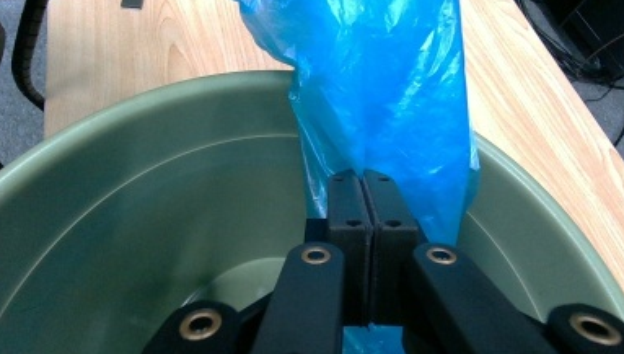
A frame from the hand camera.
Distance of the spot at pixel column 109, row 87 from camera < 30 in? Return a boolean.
True

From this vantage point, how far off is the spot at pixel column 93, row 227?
5.5 in.

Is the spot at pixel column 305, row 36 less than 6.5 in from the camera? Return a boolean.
True

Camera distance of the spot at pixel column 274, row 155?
6.8 in.

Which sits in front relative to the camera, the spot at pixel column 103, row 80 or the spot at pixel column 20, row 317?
The spot at pixel column 20, row 317.

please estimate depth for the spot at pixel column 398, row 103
4.7 in.

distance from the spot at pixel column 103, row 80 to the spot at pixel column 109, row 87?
0.4 in.

